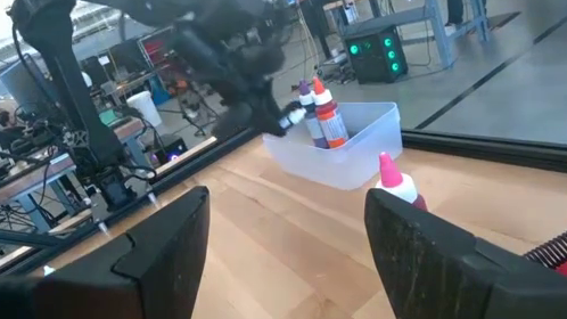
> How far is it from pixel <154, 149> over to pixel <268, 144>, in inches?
92.6 inches.
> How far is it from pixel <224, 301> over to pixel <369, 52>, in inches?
136.1 inches.
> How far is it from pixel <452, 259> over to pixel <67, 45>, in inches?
27.3 inches.
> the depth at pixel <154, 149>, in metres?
2.731 metres.
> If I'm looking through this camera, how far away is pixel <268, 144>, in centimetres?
58.5 centimetres.
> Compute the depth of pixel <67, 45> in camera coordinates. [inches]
23.4 inches.
